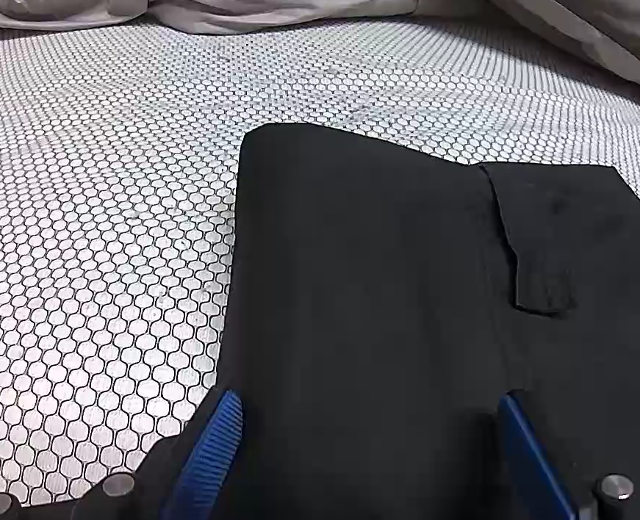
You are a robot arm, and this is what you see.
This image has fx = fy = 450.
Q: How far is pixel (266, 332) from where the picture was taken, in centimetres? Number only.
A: 15.2
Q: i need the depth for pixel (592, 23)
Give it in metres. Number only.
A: 0.445
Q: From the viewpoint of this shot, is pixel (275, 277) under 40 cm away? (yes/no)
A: yes
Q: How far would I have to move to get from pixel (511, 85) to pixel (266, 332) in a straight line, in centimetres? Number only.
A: 45.2
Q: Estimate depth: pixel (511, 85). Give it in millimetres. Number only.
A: 468
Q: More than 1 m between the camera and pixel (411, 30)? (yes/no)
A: no
